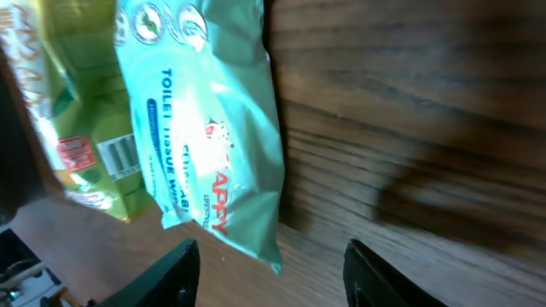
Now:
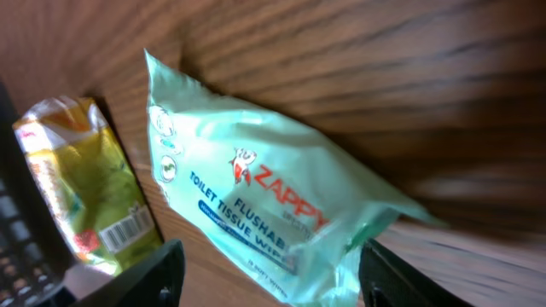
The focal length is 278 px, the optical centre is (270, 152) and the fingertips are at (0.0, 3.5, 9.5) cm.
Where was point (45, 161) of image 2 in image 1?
[19, 7]
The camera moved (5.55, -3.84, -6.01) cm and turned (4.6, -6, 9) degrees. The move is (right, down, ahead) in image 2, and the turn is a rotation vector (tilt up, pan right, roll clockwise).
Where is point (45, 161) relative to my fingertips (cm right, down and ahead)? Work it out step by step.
Same point in image 1: (19, 7)
Lens distortion: small
With the camera's turn undone = (19, 7) rotated by (-4.6, 6, -9) degrees = (59, 79)
Disparity in y = 79 − 161 = -82 px
Pixels from centre = 79 − 152 = -73 px
Depth = (focal length × move down − pixels from centre × move ahead) / disparity = (278 × (-3.84) − (-73) × (-6.01)) / (-82) = (-1067.52 − 438.73) / (-82) = -1506.25 / (-82) = 18.4 cm
Right of the camera ≈ -15.1 cm
Down from the camera ≈ 0.6 cm
From the fingertips = (right, down, depth) − fingertips = (-15.1, 0.6, 18.4) − (0.0, 3.5, 9.5) = (-15.1, -2.9, 8.9) cm
Would the fingertips close on that exact spot? no
